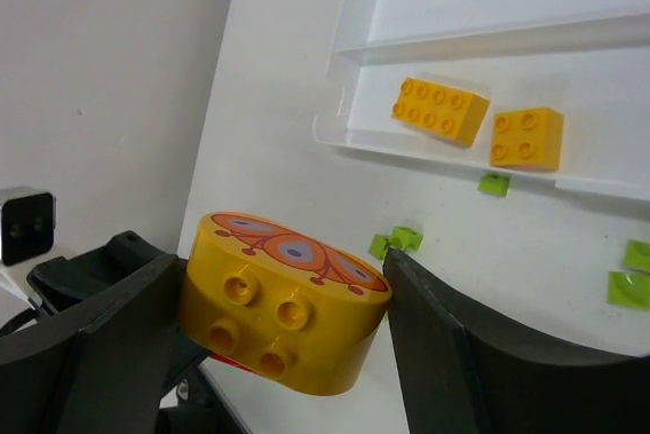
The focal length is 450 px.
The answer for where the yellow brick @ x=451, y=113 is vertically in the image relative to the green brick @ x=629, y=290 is up.
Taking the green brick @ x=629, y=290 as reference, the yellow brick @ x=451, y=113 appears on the left side in the photo.
